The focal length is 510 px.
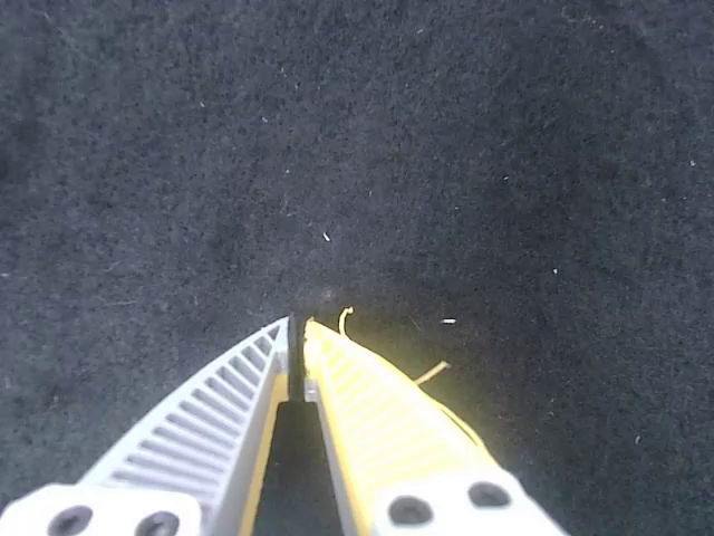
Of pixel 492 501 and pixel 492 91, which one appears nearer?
pixel 492 501

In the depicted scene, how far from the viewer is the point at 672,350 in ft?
0.467

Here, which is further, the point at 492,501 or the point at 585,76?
the point at 585,76

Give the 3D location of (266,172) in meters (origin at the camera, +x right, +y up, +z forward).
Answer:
(-0.020, 0.022, 0.127)

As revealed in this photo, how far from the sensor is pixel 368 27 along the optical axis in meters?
0.131

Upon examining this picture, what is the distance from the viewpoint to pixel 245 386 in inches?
3.96

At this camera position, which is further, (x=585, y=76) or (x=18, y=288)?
(x=585, y=76)

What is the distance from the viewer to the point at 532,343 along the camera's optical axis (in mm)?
137

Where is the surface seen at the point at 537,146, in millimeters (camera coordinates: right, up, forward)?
(52, 31, 138)

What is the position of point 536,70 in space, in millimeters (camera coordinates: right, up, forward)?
(52, 51, 139)

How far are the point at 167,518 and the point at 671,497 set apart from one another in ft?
0.459

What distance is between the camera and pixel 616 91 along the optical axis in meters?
0.142

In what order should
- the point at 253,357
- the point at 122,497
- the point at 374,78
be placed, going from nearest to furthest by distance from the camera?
the point at 122,497 < the point at 253,357 < the point at 374,78

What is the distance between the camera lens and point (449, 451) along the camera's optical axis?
83 mm

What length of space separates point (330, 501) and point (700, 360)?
110mm

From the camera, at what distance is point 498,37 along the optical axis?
0.451 feet

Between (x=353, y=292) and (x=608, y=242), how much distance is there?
7.3 cm

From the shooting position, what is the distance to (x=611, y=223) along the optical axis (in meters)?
0.141

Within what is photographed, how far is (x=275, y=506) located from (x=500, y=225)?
0.299ft

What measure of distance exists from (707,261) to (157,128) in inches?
6.04

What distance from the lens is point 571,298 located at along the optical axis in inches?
5.46

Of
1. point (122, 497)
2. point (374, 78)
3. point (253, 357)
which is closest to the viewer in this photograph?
point (122, 497)

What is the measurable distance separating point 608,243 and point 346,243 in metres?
0.073
